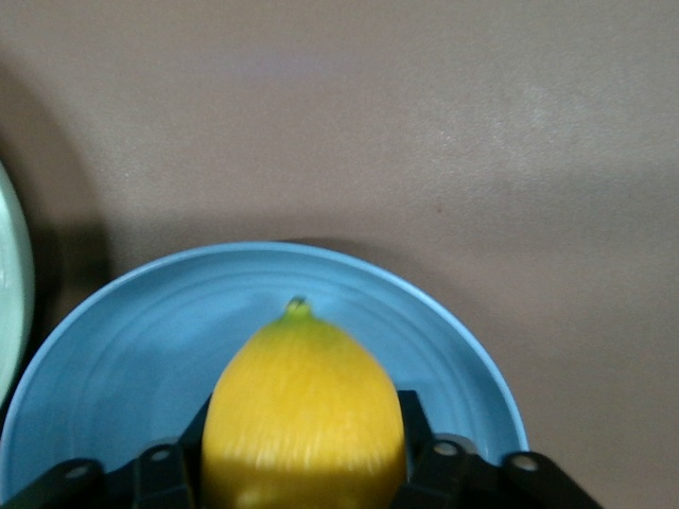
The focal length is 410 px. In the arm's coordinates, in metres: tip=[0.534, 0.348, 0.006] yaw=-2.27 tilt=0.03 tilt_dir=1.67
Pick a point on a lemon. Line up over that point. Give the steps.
Lemon: pixel (302, 434)
Where the gripper would land: (316, 394)
Gap right in the picture: about 0.002 m
Gap up in the picture: about 0.023 m (as if seen from straight overhead; perspective puts the point's pixel below the landing spot)
Picture right, in the arm's axes = (cos(yaw), sin(yaw)) = (cos(-2.27), sin(-2.27)) = (-0.644, -0.765)
Picture up, in the arm's axes = (-sin(yaw), cos(yaw)) = (0.765, -0.644)
Move = gap right * picture right + gap up * picture up = 0.002 * (-0.644, -0.765) + 0.023 * (0.765, -0.644) = (0.016, -0.016) m
Target = tip + move = (0.534, 0.348) + (0.016, -0.016) = (0.550, 0.332) m
Distance to move = sqrt(0.016^2 + (-0.016)^2) = 0.023 m
Already lined up (within 0.02 m)? 0.023 >= 0.02, so no
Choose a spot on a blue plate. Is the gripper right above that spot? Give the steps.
Blue plate: pixel (125, 370)
Where the gripper would land: (316, 394)
Gap right in the picture: about -0.072 m
Gap up in the picture: about 0.018 m
Picture right, in the arm's axes = (cos(yaw), sin(yaw)) = (cos(-2.27), sin(-2.27)) = (-0.644, -0.765)
Picture up, in the arm's axes = (-sin(yaw), cos(yaw)) = (0.765, -0.644)
Move = gap right * picture right + gap up * picture up = -0.072 * (-0.644, -0.765) + 0.018 * (0.765, -0.644) = (0.060, 0.043) m
Target = tip + move = (0.534, 0.348) + (0.060, 0.043) = (0.594, 0.391) m
Distance to move = sqrt(0.060^2 + 0.043^2) = 0.074 m
Lined up (within 0.02 m)? 0.074 >= 0.02, so no
